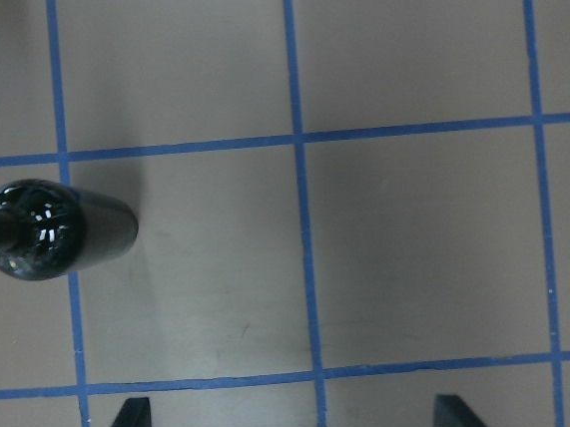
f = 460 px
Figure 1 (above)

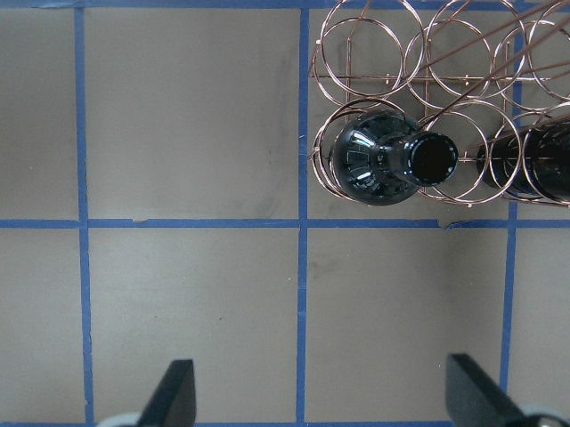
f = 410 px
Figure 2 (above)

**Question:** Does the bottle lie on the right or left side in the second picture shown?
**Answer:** Right.

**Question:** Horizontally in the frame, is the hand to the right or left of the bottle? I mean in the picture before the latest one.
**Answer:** Right.

